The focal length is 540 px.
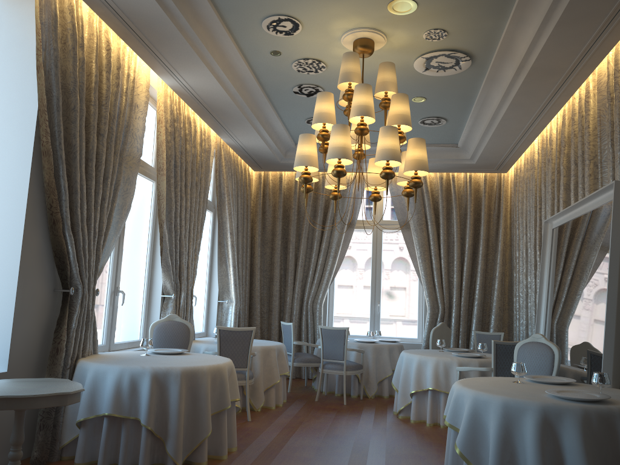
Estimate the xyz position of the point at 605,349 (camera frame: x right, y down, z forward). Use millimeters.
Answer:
(2508, 996, 4563)

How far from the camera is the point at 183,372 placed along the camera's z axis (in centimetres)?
462

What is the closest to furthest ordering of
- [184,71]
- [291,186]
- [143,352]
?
[143,352] < [184,71] < [291,186]

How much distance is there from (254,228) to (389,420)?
5.13 metres

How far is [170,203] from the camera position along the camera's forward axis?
7083 mm

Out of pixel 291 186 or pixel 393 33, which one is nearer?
pixel 393 33

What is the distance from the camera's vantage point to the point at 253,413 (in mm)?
6850

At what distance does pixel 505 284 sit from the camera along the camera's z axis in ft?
33.3

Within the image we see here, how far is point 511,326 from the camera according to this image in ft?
32.9

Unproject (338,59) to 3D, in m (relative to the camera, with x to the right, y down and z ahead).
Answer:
(0.34, -2.06, 6.38)

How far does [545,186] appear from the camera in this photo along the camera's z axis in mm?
8007

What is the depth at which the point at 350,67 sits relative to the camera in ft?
18.0

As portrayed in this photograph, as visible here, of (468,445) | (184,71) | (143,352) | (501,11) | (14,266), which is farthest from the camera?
(184,71)

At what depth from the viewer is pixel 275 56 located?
6.36 m

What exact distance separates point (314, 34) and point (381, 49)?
82cm

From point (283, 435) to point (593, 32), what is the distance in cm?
508

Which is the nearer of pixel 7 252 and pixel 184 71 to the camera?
pixel 7 252

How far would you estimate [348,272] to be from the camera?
17300mm

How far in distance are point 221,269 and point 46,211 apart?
478cm

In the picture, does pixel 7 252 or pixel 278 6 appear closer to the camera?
pixel 7 252

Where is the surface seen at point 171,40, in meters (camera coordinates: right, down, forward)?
(-1.43, -1.99, 5.56)

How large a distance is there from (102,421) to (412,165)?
367 cm

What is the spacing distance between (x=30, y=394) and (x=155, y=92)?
180 inches
